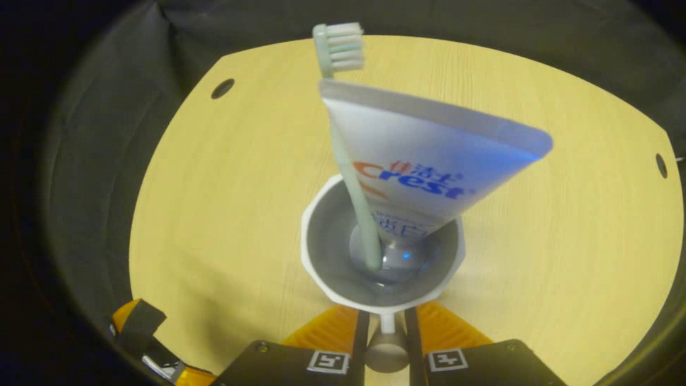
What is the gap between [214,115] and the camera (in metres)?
0.322

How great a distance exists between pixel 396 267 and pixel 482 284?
0.092m

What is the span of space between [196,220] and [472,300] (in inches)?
13.25

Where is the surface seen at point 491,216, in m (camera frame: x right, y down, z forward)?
(0.133, 0.024, 0.175)

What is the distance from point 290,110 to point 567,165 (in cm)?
34.8

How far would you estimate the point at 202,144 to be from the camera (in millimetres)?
306

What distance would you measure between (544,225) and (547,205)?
0.024 metres

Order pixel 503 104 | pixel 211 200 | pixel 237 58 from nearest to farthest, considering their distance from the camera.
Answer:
pixel 503 104, pixel 211 200, pixel 237 58

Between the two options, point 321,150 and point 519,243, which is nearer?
point 519,243

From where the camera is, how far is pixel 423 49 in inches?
10.31

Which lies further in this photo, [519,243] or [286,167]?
[286,167]

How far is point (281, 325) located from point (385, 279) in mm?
140

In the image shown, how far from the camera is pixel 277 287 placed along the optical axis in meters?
0.209

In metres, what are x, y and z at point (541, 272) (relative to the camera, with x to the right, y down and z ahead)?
(0.184, 0.088, 0.143)

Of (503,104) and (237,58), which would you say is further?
(237,58)

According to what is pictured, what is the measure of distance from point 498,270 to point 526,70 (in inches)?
12.78

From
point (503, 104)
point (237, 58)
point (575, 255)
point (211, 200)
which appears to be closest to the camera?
point (575, 255)

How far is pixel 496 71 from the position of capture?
22.0 cm

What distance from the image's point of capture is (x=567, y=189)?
0.154 m

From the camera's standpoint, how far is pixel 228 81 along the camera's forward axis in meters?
0.351

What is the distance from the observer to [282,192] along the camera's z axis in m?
0.237

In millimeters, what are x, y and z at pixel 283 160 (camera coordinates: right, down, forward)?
(-68, -41, 250)

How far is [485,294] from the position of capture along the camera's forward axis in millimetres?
156
